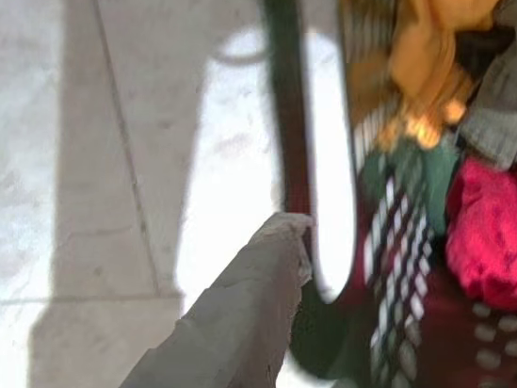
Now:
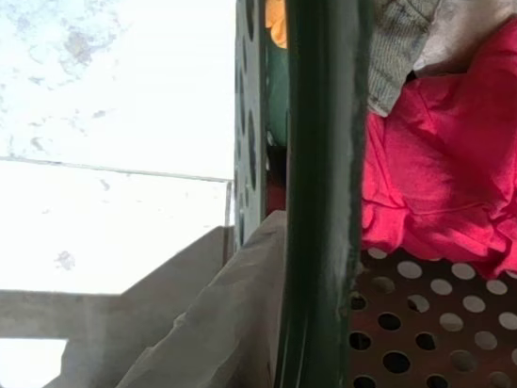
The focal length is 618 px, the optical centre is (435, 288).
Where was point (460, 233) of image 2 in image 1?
out of view
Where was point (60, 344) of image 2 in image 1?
out of view
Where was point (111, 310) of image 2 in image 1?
out of view
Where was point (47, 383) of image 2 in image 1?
out of view
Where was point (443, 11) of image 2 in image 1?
out of view
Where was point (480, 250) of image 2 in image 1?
out of view
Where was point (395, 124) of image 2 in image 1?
out of view
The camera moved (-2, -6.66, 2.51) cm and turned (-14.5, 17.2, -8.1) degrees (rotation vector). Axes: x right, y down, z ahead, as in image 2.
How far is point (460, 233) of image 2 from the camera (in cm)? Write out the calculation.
Match in image 1: out of view, so can't triangulate
Depth ≈ 33.1 cm
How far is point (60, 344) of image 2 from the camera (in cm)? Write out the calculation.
Match in image 1: out of view, so can't triangulate
Depth ≈ 51.0 cm
